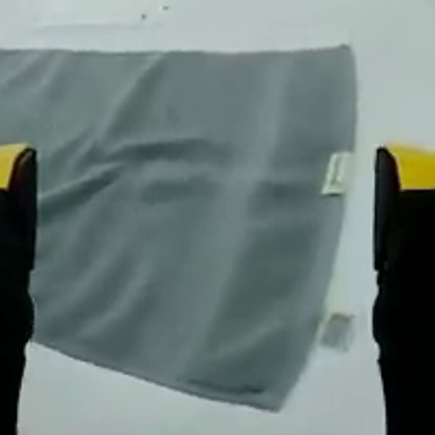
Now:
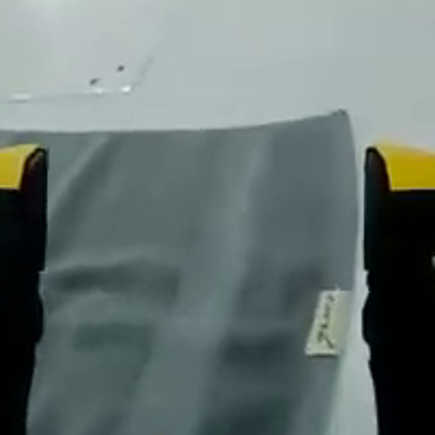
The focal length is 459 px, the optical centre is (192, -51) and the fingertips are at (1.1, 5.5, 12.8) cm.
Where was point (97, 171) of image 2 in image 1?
[157, 77]
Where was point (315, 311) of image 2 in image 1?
[328, 167]
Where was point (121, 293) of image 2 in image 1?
[184, 159]
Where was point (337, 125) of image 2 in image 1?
[343, 54]
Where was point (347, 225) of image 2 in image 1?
[351, 115]
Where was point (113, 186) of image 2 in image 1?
[171, 87]
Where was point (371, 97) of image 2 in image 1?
[368, 39]
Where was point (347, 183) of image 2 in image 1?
[351, 90]
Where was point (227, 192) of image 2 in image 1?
[263, 93]
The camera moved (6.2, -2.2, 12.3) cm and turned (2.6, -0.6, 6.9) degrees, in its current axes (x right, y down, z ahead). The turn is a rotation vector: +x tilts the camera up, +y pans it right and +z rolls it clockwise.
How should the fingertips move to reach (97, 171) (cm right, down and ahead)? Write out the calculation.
Match in image 1: (157, 77)
Lens distortion: too large to triangulate
Depth by eye ≈ 34.3 cm
Right of the camera ≈ -7.8 cm
Down from the camera ≈ 18.4 cm
Offset = (right, down, depth) − fingertips = (-7.8, 18.4, 34.3) − (1.1, 5.5, 12.8) = (-8.9, 12.9, 21.5) cm
Between the fingers? no
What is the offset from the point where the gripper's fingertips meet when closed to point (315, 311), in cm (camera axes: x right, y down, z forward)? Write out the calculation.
Match in image 1: (328, 167)
Lens distortion: too large to triangulate
Depth by eye ≈ 17.4 cm
Right of the camera ≈ 6.3 cm
Down from the camera ≈ 18.5 cm
Offset = (right, down, depth) − fingertips = (6.3, 18.5, 17.4) − (1.1, 5.5, 12.8) = (5.2, 13.0, 4.6) cm
Between the fingers? no
